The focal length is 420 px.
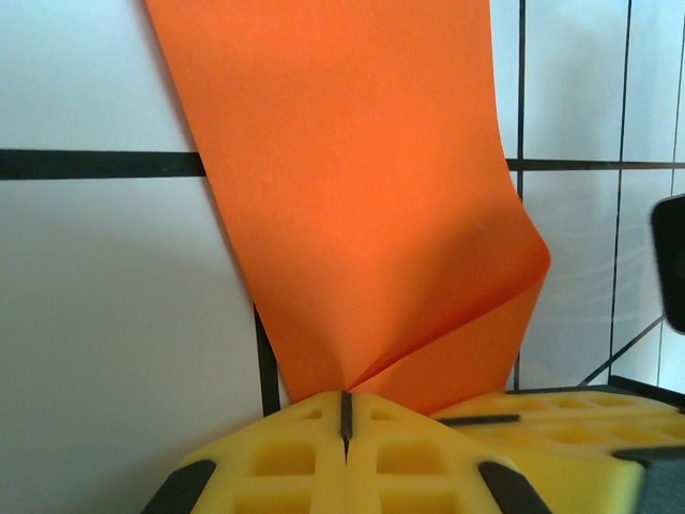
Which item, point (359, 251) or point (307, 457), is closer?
point (307, 457)

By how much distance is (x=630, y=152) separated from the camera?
0.21 metres

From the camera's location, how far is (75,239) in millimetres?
60

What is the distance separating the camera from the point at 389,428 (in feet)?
0.24

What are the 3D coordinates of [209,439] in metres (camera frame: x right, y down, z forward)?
(-0.024, 0.033, 0.077)

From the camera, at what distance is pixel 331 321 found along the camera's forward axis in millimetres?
92

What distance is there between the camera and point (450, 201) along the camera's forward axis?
0.377ft

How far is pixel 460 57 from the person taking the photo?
11.1 centimetres

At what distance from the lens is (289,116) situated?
8.0 centimetres

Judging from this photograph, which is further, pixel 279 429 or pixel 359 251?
pixel 359 251

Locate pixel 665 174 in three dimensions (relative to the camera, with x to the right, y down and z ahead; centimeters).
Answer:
(19.9, -5.2, 25.6)

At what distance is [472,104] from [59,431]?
11.7cm

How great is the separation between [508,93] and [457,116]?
1.22 inches

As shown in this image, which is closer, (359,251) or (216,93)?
(216,93)

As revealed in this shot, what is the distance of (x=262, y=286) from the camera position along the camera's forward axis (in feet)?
0.27

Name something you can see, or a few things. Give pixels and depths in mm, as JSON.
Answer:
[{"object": "orange paper", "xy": [364, 214], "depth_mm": 95}]

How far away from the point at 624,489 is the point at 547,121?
0.398 ft
